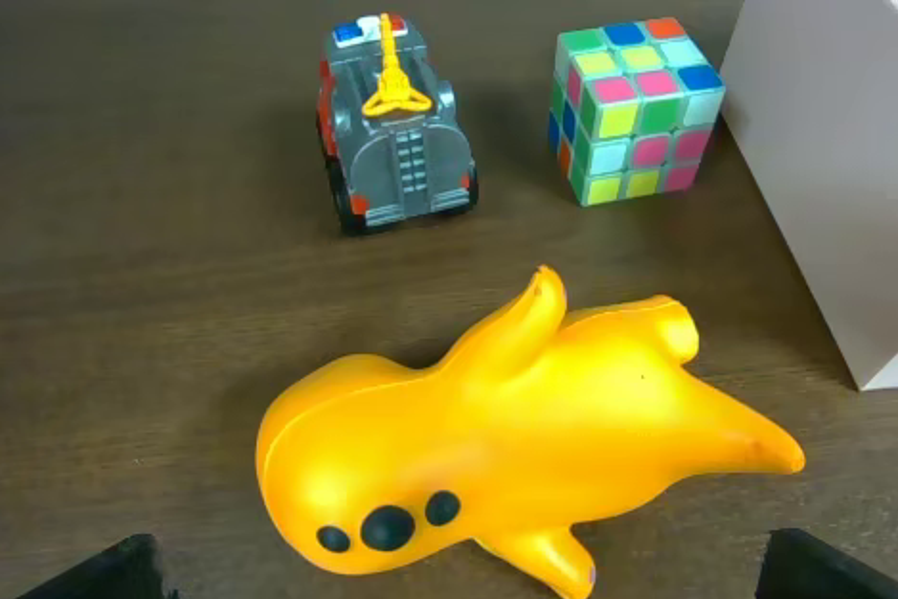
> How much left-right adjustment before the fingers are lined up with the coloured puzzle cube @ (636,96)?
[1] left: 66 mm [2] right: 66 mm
2
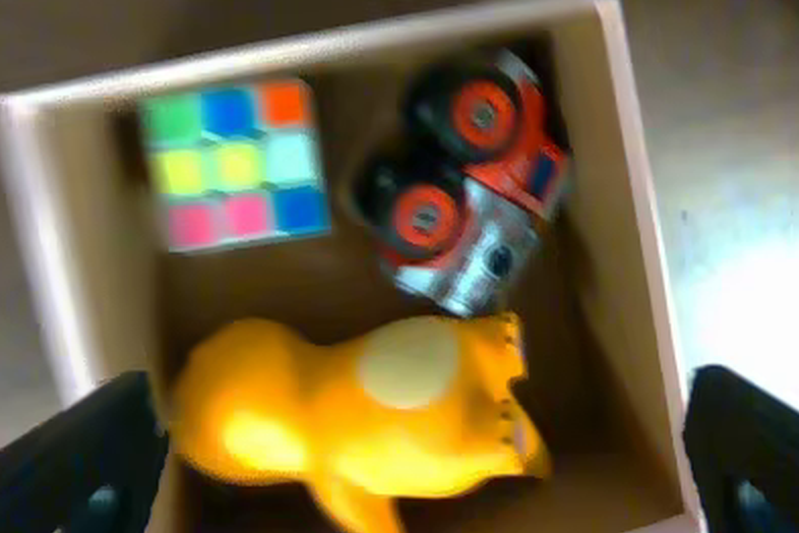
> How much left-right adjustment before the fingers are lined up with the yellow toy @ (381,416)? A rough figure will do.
left: 17 mm
